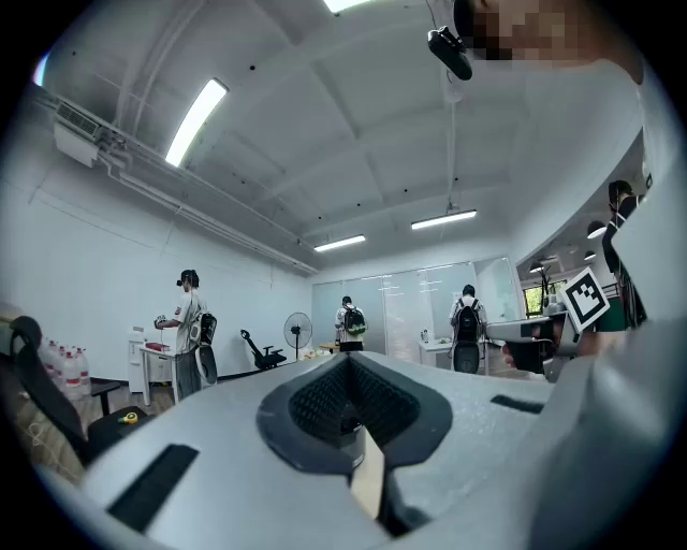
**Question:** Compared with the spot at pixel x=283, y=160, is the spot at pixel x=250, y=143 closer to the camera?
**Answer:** yep

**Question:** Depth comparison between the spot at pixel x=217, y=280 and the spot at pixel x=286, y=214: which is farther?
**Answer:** the spot at pixel x=286, y=214

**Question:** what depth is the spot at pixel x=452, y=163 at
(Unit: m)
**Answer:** 2.23 meters

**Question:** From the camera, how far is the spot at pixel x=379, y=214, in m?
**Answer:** 3.48 meters

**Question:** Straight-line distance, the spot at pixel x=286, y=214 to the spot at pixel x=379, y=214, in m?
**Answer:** 2.32 meters

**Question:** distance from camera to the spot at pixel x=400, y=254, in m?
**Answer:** 4.12 meters

